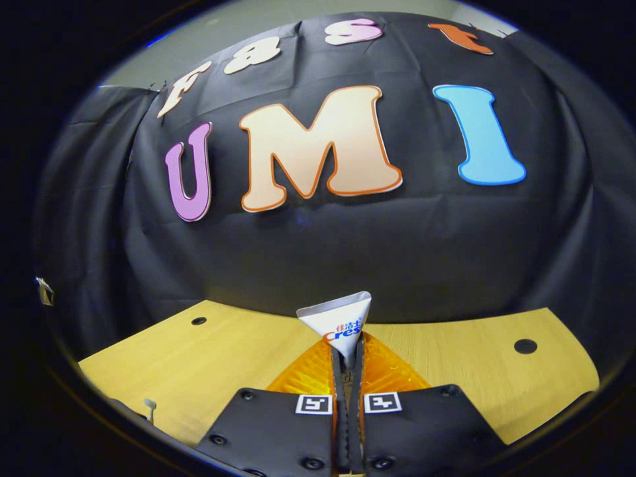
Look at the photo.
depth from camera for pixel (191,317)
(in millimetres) 547 millimetres
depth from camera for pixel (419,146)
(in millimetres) 382 millimetres
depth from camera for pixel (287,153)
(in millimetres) 465 millimetres
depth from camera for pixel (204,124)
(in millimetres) 471 millimetres
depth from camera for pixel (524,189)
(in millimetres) 300 millimetres
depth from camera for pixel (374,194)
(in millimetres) 428 millimetres
